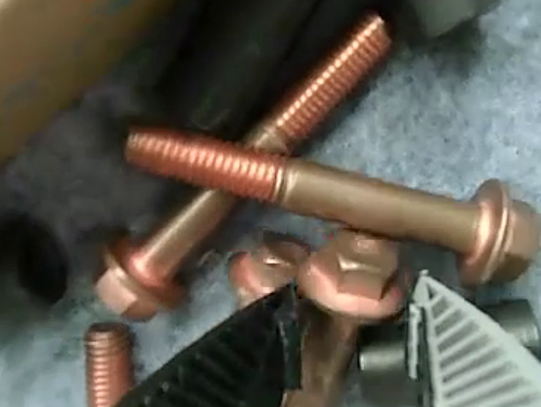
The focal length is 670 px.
Prompt: Estimate the real-world distance between the hex-head bolt @ (342, 276) and the long bolt @ (364, 203). (Unit: millimetres)
Response: 13 millimeters

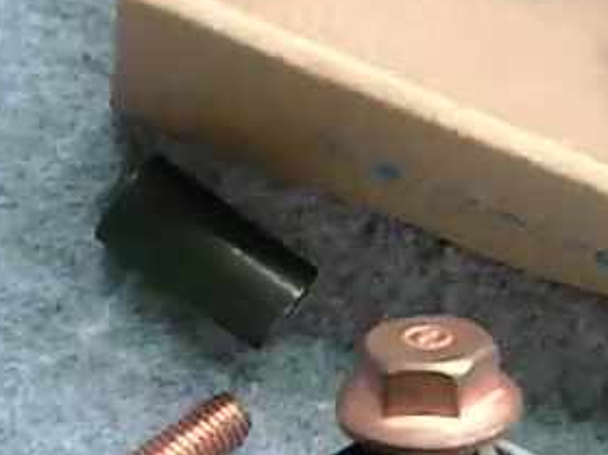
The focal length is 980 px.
Prompt: Estimate the real-world distance between the copper bolt @ (430, 390) and the black sleeve @ (201, 251). (Unit: millimetres)
Response: 72 millimeters

